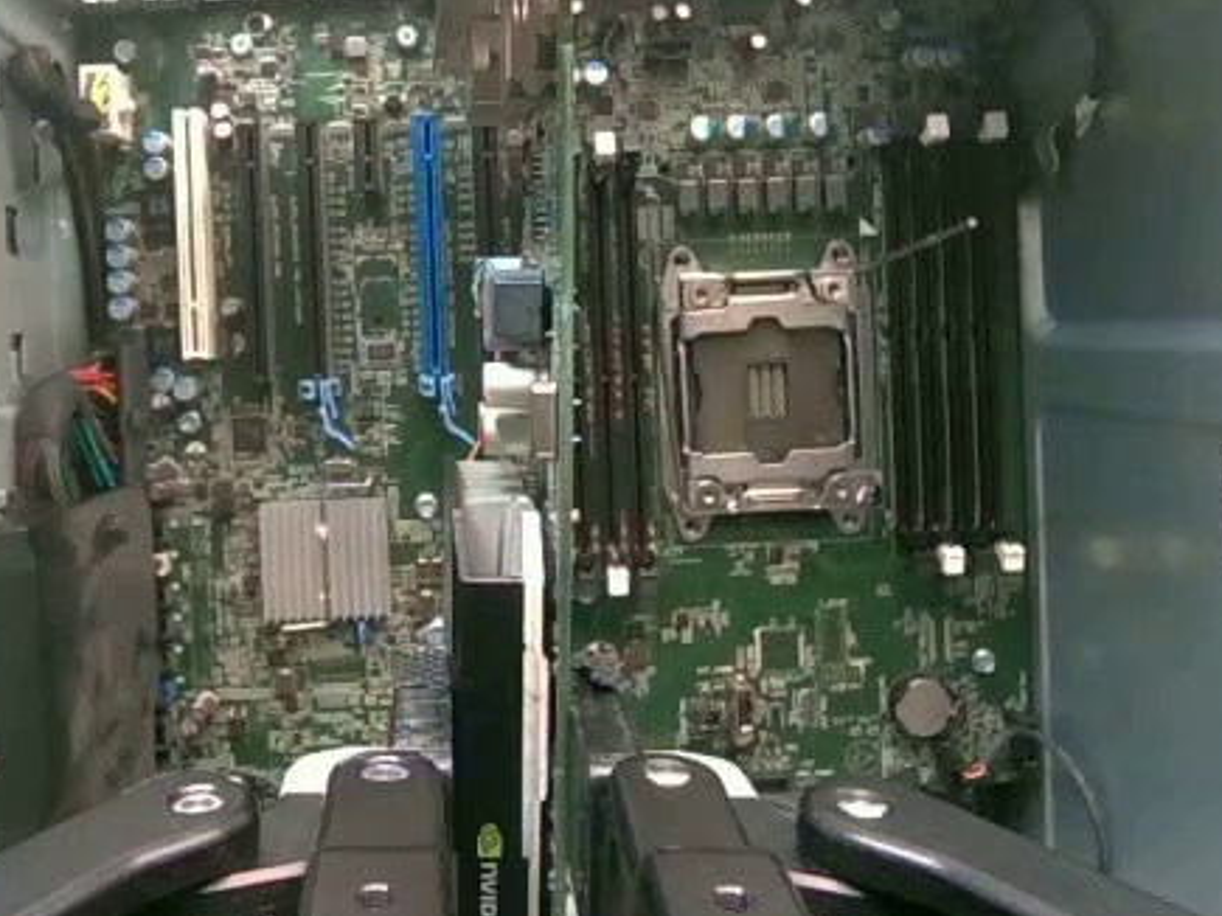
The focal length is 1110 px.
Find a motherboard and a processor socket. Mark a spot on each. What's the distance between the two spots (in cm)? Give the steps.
Motherboard: at (782, 158), depth ~ 38.9 cm
Processor socket: at (771, 349), depth ~ 38.7 cm
Difference across the image ~ 6.7 cm
Depth difference = 38.9 - 38.7 = 0.2 cm
Distance = sqrt(difference across the image**2 + depth difference**2) = sqrt(6.7**2 + 0.2**2) = 6.7 cm
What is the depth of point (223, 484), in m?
0.390
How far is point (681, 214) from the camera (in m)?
0.389
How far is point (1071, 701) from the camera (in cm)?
36.6
